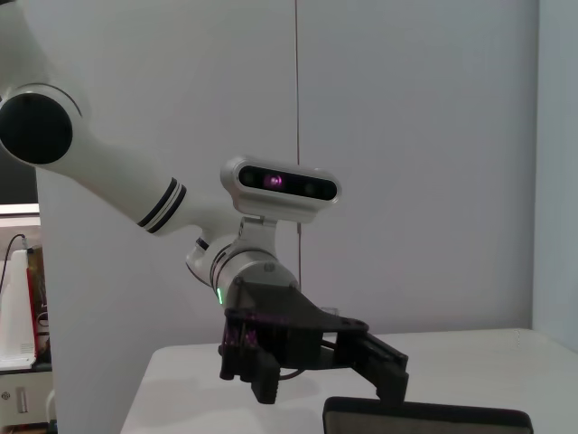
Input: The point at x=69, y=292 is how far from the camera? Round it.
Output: 32 in
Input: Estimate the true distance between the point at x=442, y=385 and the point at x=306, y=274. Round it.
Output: 10 in
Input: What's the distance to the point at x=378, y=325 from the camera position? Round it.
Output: 34 in
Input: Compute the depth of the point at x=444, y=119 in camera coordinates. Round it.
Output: 33 in
